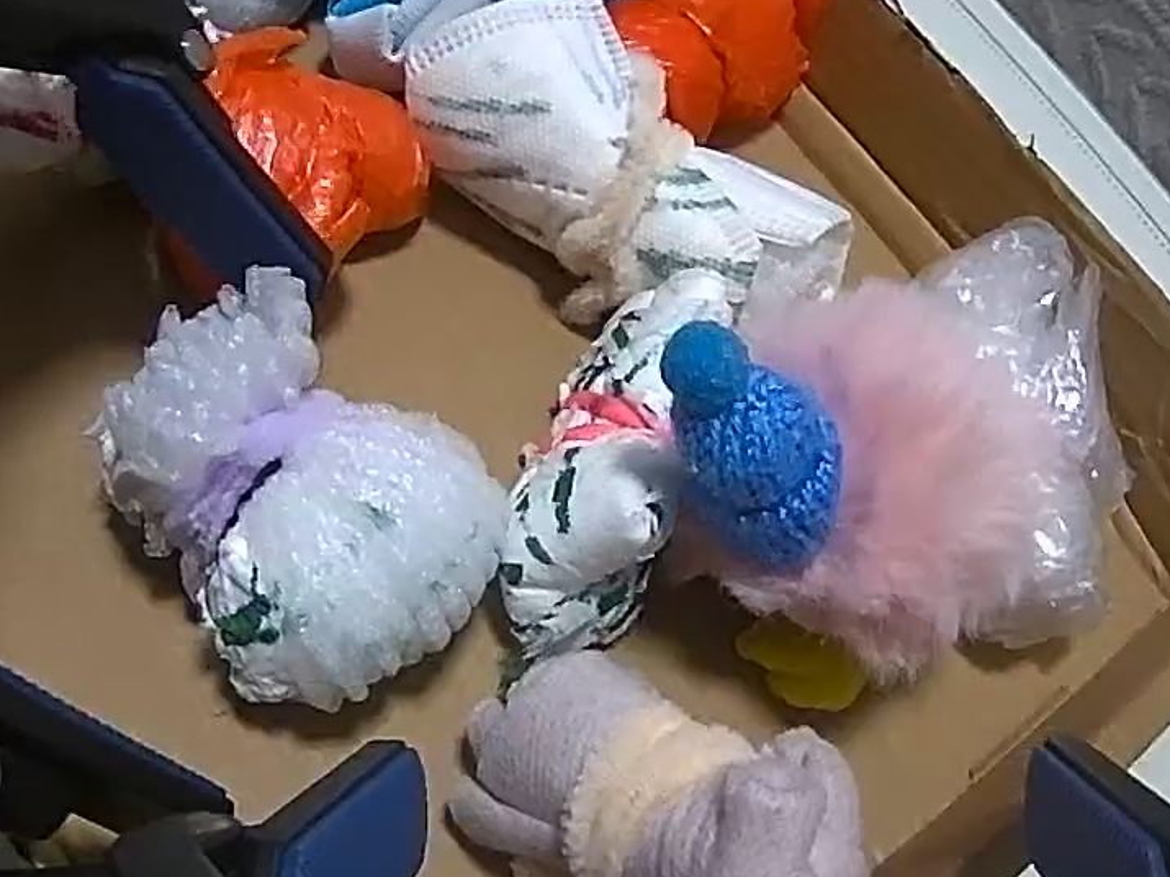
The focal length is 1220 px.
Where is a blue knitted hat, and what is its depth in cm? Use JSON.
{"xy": [755, 437], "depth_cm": 16.9}
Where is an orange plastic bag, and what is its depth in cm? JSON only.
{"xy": [729, 23], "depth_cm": 25.9}
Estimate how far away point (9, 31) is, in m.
0.128
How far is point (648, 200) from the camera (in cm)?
22.2
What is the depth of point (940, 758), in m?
0.223
